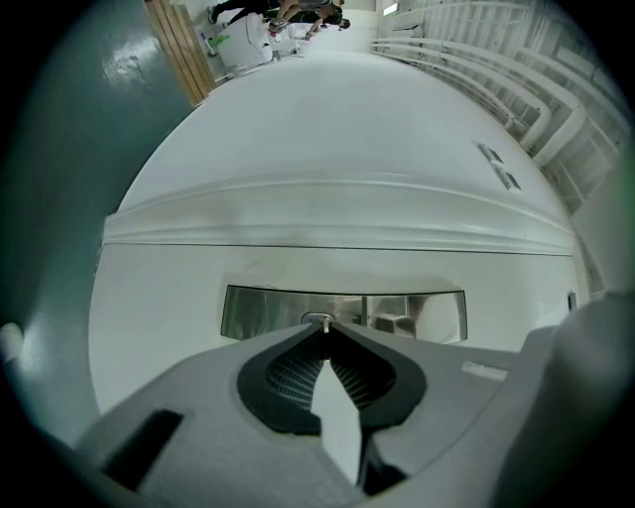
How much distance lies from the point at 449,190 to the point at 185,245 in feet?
1.466

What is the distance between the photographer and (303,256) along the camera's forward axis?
0.182 metres

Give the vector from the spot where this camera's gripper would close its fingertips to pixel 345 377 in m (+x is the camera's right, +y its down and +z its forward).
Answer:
(0.009, 0.030, -0.028)

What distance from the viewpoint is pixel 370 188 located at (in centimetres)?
19.5

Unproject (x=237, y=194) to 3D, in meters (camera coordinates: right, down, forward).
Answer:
(-0.131, -0.092, 0.212)

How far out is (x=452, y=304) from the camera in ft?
0.479

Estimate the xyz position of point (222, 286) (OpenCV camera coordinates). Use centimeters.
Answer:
(-13.0, 4.5, 17.7)

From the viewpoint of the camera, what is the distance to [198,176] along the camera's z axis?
0.804 ft

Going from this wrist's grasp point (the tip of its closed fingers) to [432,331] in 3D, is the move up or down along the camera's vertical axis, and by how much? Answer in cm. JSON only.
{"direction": "down", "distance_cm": 3.8}

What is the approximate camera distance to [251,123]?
0.244 metres

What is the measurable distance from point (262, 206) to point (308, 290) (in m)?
0.134

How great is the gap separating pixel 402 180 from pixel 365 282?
0.161 m

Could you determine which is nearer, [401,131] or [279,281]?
[279,281]

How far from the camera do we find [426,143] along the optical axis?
218mm

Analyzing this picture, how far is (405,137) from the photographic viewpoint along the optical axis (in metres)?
0.222

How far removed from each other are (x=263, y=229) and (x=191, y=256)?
0.434 feet

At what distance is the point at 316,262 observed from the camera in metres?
0.178

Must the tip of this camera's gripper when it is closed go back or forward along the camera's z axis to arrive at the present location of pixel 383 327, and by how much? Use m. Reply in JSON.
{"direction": "forward", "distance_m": 0.032}

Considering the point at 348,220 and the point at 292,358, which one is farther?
the point at 348,220

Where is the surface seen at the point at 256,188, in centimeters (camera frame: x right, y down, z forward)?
(-9.9, -10.0, 21.1)

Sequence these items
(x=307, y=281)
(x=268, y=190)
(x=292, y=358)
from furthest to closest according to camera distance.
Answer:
(x=268, y=190), (x=307, y=281), (x=292, y=358)

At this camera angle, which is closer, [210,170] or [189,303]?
[189,303]

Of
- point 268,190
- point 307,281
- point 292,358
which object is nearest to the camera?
point 292,358

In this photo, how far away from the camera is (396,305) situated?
149 millimetres

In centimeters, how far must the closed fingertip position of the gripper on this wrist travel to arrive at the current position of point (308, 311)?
5.1

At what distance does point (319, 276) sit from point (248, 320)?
0.327ft

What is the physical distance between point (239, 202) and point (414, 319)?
0.282m
